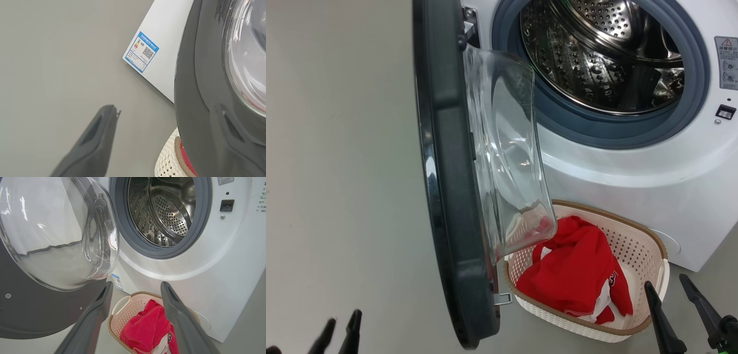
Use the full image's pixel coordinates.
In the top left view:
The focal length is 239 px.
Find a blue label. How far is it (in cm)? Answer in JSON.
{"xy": [142, 51], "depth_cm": 61.3}
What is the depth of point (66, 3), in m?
0.703
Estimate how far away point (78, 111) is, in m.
0.548
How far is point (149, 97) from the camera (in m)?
0.691
